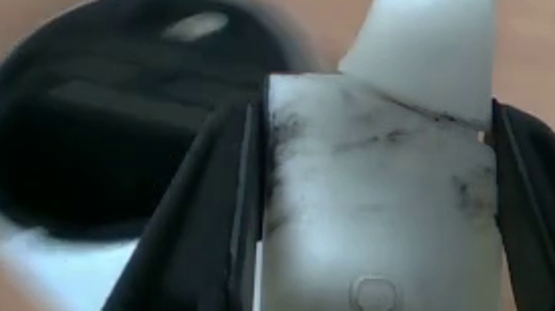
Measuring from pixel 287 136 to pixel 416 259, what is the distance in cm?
3.1

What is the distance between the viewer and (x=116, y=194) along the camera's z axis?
0.27 m

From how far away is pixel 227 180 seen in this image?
102 millimetres

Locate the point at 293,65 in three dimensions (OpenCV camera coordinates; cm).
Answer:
(0.7, -3.7, 27.3)

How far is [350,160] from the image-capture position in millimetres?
116

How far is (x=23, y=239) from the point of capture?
24.6 centimetres

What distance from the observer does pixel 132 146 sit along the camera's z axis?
0.882ft

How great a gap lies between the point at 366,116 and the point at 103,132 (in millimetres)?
180

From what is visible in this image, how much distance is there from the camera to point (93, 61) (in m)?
0.30

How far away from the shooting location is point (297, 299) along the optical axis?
114mm

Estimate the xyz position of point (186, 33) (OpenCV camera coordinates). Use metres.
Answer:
(-0.040, -0.055, 0.301)

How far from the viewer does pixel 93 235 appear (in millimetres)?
246

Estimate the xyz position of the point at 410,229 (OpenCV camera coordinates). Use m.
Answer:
(0.023, 0.013, 0.114)

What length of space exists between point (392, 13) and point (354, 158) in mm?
28

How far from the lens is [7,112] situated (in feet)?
0.94

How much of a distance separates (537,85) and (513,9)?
9.3 cm
